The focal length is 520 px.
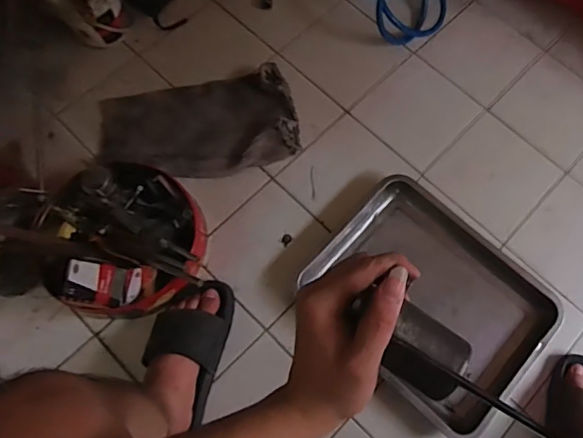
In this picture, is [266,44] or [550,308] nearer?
[550,308]

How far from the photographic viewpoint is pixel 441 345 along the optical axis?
361 millimetres

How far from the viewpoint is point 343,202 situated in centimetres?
95.4

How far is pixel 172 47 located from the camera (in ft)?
3.635

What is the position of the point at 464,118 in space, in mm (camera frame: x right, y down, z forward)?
(340, -197, 967)

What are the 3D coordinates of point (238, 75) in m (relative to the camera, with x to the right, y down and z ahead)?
(-0.095, -0.286, 1.065)

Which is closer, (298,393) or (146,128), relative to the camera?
(298,393)

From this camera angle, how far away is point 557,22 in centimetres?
96.1

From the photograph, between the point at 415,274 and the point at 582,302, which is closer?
the point at 415,274

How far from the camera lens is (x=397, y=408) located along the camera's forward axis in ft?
2.777

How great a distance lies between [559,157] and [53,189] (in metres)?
0.898

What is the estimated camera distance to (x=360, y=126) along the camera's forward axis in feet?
3.263

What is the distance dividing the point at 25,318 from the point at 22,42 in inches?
19.57

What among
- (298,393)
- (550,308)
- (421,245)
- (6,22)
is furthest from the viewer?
(6,22)

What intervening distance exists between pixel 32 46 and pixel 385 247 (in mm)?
752

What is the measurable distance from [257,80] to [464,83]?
0.407 metres

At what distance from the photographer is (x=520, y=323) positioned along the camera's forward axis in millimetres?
811

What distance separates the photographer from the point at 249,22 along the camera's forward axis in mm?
1094

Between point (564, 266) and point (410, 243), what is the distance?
0.281m

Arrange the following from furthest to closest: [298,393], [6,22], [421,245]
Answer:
[6,22]
[421,245]
[298,393]

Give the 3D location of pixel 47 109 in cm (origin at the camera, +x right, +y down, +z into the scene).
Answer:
(-44.6, -20.9, 108.6)

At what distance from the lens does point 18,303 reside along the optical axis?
967mm

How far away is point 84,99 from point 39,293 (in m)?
0.380
